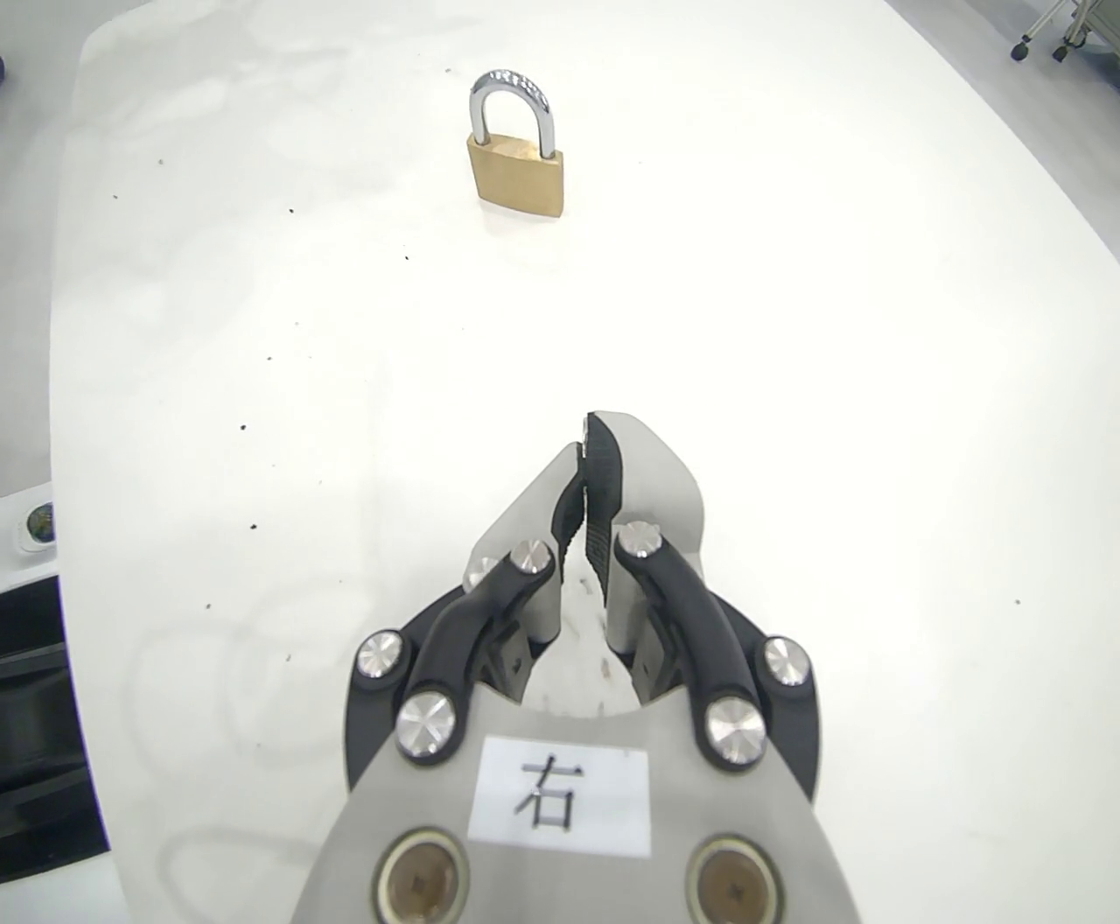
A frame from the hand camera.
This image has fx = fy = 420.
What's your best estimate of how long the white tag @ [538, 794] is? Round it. About 2 cm.
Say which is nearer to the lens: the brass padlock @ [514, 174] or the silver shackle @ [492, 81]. The silver shackle.
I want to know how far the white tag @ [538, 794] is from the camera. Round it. About 5 cm.
